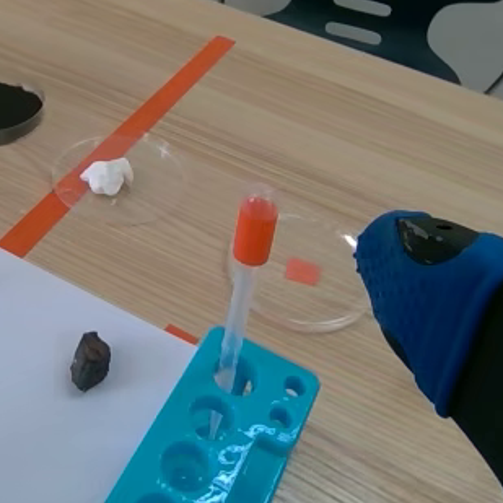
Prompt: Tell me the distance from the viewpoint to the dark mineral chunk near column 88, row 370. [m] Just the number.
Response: 0.312

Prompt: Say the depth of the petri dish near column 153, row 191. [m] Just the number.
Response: 0.434

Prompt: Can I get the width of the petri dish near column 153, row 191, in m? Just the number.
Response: 0.091

